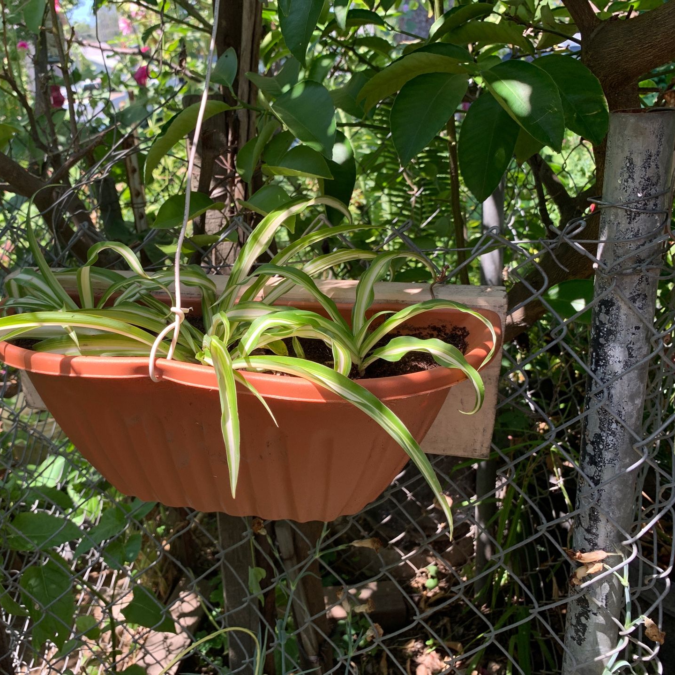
ok so the planter rim located at (256, 380) and the wooden plank located at (461, 394), which one is further away from the camera in this shot

The wooden plank, it's more distant.

What depth does the camera see the terracotta hanging planter located at (273, 457) at?

I'd estimate 0.822 metres.

The surface at (21, 529) farther than the surface at (555, 86) by?

That's about 0.389 metres.

How far does the camera sit from the variegated green and white leaf located at (36, 323)?

I'd say 0.817 metres.

How far does the spider plant located at (231, 322) lie from the point of view of this shot?

0.861 metres or so.

depth from camera for the surface at (188, 456)

Close to 0.849 metres.

Estimate the true distance between the terracotta hanging planter located at (273, 457) and the surface at (21, 529).

About 0.462 metres, straight-line.

